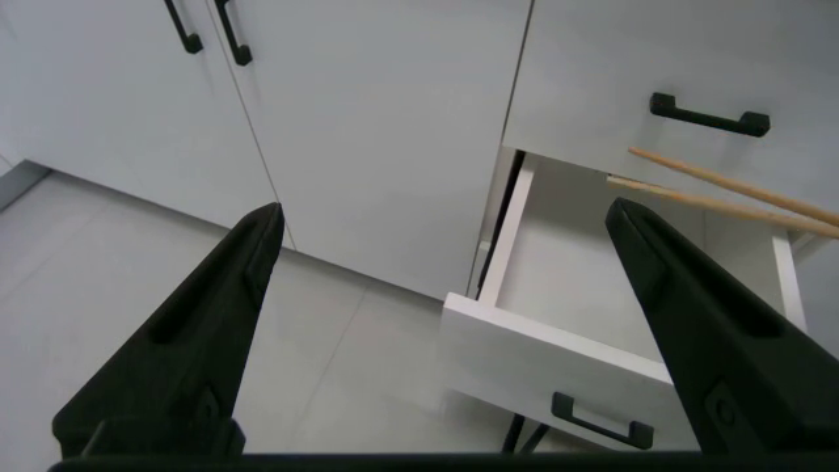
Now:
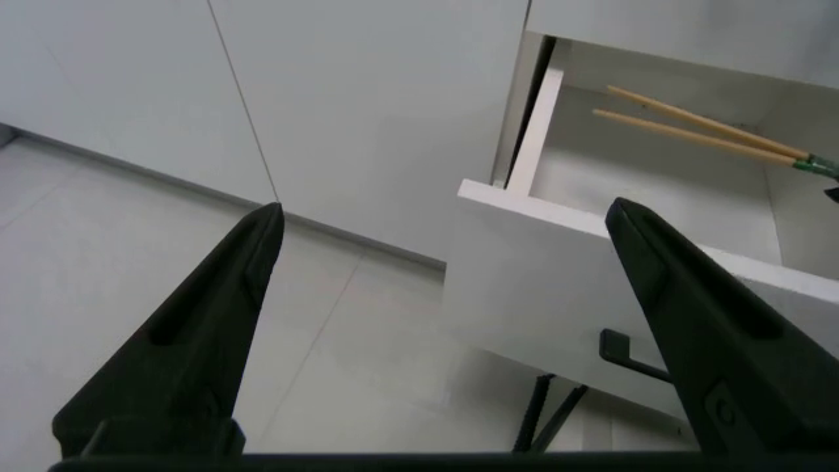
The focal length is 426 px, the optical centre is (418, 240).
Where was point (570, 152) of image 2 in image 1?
[545, 221]
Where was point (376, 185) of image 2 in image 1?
[381, 240]
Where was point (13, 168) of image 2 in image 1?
[49, 202]
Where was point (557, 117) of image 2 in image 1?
[535, 186]
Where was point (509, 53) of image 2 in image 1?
[489, 158]
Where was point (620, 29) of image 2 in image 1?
[576, 151]
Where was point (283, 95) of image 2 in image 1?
[302, 170]
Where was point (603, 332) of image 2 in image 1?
[554, 394]
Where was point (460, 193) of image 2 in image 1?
[446, 305]
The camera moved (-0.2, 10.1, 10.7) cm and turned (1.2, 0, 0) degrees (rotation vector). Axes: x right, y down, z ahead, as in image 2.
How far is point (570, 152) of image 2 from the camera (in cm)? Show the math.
In image 1: (545, 221)
Lens distortion: small
Corrected for the turn = (545, 221) rotated by (-1.2, 0, 0) degrees = (545, 230)
Parallax in y = 230 - 152 = 78 px
Pixels from centre = 230 - 240 = -10 px
Depth = (focal length · move down - pixels from centre · move ahead) / parallax = (426 · 10.1 - (-10) · 10.7) / 78 = (4302.6 - (-107)) / 78 = 4409.6 / 78 = 56.5 cm
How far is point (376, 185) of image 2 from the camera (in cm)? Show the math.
In image 1: (381, 240)
Lens distortion: small
Corrected for the turn = (381, 240) rotated by (-1.2, 0, 0) degrees = (381, 249)
Parallax in y = 249 - 185 = 64 px
Pixels from centre = 249 - 240 = 9 px
Depth = (focal length · move down - pixels from centre · move ahead) / parallax = (426 · 10.1 - 9 · 10.7) / 64 = (4302.6 - 96.3) / 64 = 4206.3 / 64 = 65.7 cm
